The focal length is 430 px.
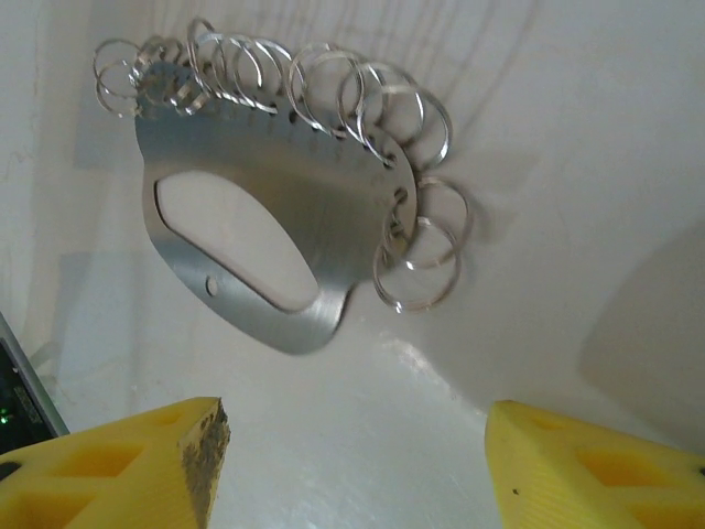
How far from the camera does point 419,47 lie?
0.353ft

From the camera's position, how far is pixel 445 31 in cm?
10.3

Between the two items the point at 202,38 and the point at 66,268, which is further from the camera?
the point at 66,268

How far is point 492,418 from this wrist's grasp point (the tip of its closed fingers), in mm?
29

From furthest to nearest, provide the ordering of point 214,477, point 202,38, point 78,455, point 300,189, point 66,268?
point 66,268 → point 202,38 → point 300,189 → point 214,477 → point 78,455

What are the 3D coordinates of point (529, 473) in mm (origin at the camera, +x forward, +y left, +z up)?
(73, -30, -35)

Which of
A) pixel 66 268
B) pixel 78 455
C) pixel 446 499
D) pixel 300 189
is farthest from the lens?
pixel 66 268

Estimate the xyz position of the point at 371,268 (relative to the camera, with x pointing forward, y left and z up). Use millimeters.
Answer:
(119, -6, -1)

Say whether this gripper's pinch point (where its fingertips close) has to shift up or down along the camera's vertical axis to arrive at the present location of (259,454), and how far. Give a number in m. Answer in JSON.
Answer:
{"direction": "down", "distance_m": 0.036}

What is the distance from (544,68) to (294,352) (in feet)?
0.34

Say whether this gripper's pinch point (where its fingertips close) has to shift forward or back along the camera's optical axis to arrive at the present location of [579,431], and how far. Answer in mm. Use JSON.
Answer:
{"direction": "back", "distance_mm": 19}

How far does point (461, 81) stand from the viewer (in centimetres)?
10.2

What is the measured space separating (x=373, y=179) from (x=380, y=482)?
0.09 m

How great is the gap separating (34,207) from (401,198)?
0.955 ft

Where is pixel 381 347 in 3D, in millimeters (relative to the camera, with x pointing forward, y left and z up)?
(121, -9, -23)

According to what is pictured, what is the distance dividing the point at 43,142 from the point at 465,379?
0.30 meters

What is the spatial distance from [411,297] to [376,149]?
40mm

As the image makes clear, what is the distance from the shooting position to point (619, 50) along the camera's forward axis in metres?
0.08

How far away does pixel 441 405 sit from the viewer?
0.11 metres

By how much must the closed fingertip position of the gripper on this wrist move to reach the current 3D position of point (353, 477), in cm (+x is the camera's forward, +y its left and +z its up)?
(3.6, 0.1, -3.1)

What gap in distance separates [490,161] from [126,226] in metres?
0.18

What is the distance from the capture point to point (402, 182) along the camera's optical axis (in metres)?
0.11

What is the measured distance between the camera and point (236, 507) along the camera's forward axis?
16.9 cm

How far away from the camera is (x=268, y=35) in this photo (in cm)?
14.0

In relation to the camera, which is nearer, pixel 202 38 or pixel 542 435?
pixel 542 435

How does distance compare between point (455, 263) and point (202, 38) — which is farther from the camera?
point (202, 38)

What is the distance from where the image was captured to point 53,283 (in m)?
0.28
